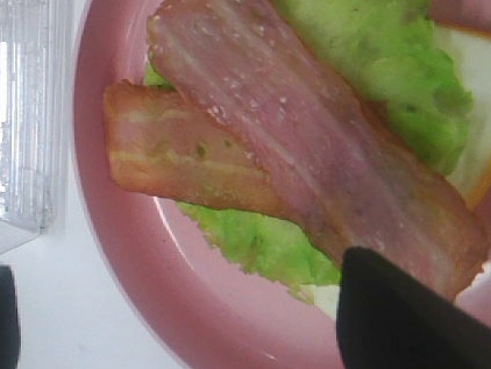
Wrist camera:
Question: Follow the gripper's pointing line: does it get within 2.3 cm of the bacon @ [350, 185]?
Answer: Nope

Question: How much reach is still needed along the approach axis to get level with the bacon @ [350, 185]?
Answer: 5.9 cm

